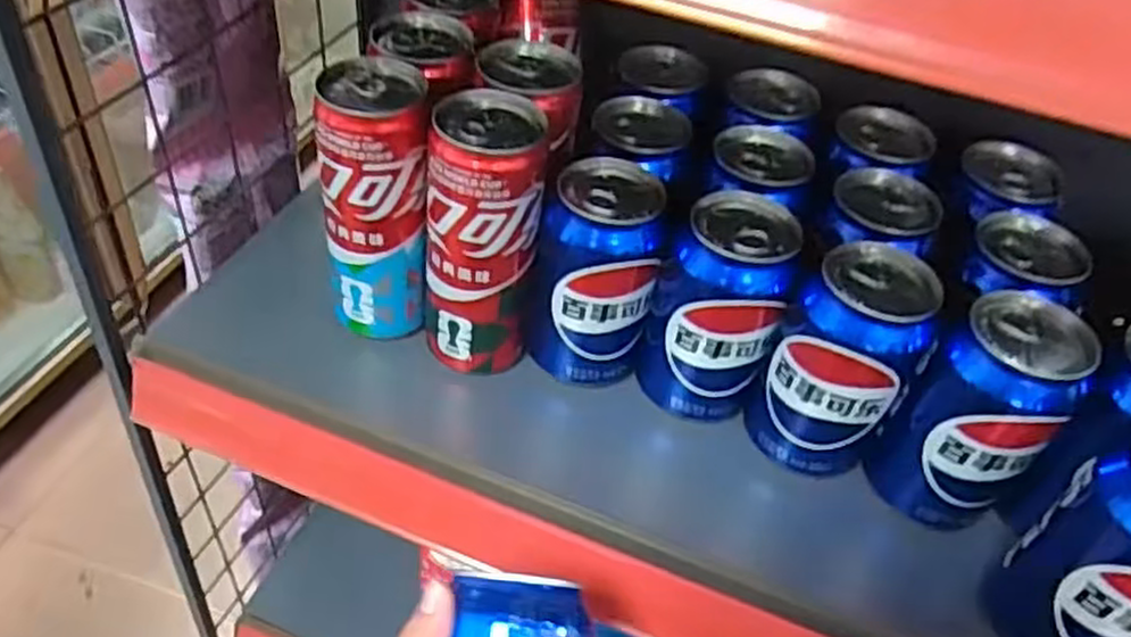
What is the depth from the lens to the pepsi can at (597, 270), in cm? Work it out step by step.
Edge pixels: (617, 157), (572, 383)
Actual size parallel to the image plane ≈ 12.2 cm
Size in pixels = √((617 - 572)² + (383 - 157)²) = 230 px
Focal length ≈ 850 px
Distance = focal length × actual size / size in pixels = 850 × 12.2 / 230 = 45.1 cm
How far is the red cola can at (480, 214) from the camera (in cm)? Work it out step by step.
Edge pixels: (490, 88), (480, 375)
Actual size parallel to the image plane ≈ 14.8 cm
Size in pixels = √((490 - 480)² + (375 - 88)²) = 287 px
Distance = focal length × actual size / size in pixels = 850 × 14.8 / 287 = 43.8 cm
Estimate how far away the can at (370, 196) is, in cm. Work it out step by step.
Edge pixels: (370, 55), (370, 338)
Actual size parallel to the image plane ≈ 15.0 cm
Size in pixels = 338 - 55 = 283 px
Distance = focal length × actual size / size in pixels = 850 × 15.0 / 283 = 45.1 cm
